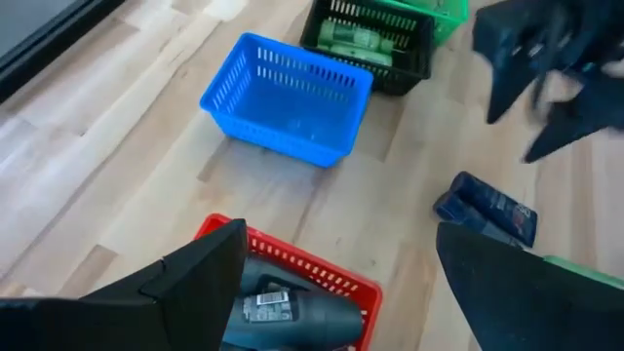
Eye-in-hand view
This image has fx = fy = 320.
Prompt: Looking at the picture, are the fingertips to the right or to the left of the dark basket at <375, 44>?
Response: Left

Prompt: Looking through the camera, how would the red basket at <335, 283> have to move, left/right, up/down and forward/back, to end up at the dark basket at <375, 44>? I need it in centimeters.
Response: Right 6.3 cm / up 26.2 cm / forward 15.8 cm

